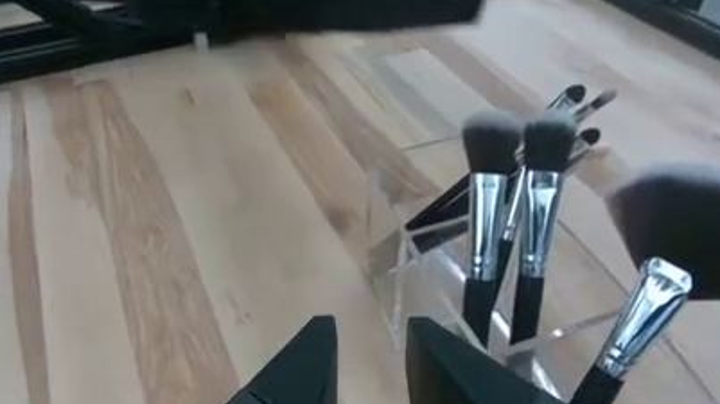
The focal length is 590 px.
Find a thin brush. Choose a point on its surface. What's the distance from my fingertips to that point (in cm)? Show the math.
Where the fingertips would meet: at (373, 335), depth ≈ 10.9 cm
Thin brush: at (552, 137), depth ≈ 23.0 cm
Forward = object depth − fingertip depth = 23.0 − 10.9 = 12.1 cm
Right of the fingertips ≈ 8.2 cm
Down from the fingertips ≈ -5.8 cm
Distance = √(forward² + right² + down²) = √(12.1² + 8.2² + (-5.8)²) = 15.7 cm
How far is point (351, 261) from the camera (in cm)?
34.4
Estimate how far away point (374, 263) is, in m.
0.34
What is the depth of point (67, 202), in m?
0.39
